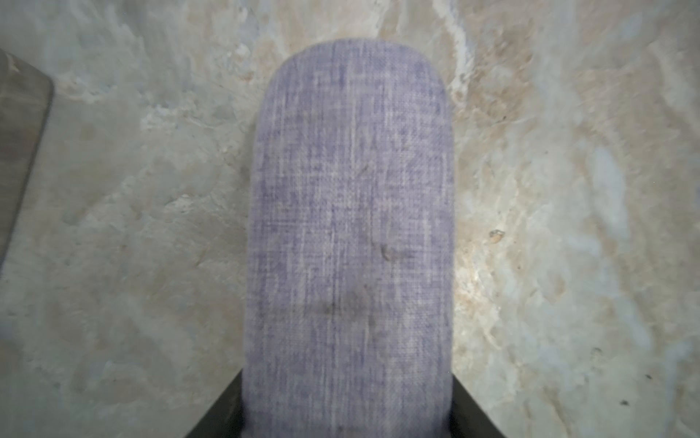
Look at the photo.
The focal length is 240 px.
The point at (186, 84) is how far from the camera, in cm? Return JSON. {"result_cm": 11.9}
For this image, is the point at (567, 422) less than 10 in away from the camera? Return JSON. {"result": true}
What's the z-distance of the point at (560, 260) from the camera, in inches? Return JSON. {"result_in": 4.1}
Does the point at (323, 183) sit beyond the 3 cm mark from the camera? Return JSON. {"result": true}
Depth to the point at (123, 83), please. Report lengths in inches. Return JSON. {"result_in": 4.8}
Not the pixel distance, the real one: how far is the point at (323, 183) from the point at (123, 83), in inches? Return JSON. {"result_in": 5.1}
